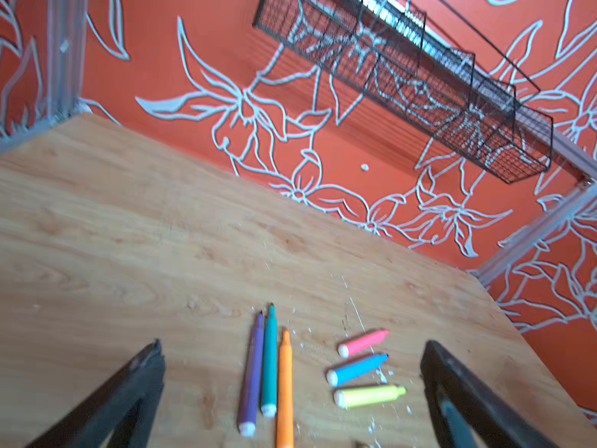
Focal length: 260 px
**Question:** Is it accurate to tell a viewer of this photo that the purple pen @ column 253, row 376 sits on the right side of the pink pen @ column 350, row 347?
**Answer:** no

**Question:** From the camera's viewpoint, would 'go left of the pink pen @ column 350, row 347' be a good hint for finding the purple pen @ column 253, row 376?
**Answer:** yes

